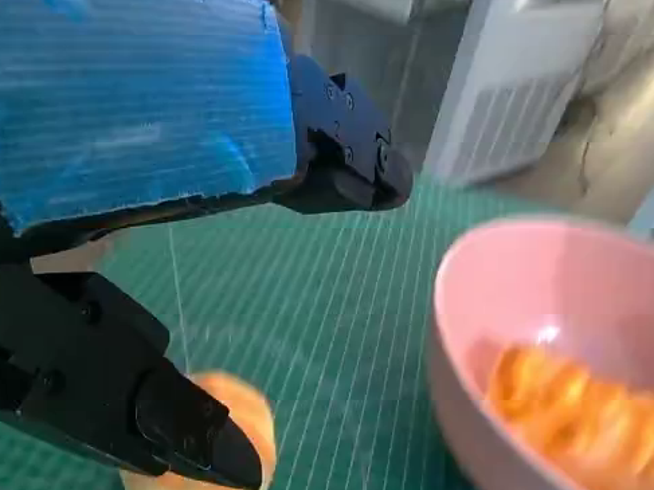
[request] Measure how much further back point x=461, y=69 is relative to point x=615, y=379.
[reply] Something like 919mm.
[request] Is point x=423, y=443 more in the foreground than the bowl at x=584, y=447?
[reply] No
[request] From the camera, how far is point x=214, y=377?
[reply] Roughly 243mm from the viewpoint.
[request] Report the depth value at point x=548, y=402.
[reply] Looks like 261mm.
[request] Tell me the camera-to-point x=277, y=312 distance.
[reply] 352mm.
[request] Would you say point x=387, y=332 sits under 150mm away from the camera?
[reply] No
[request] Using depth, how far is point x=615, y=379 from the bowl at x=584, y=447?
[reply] approx 104mm
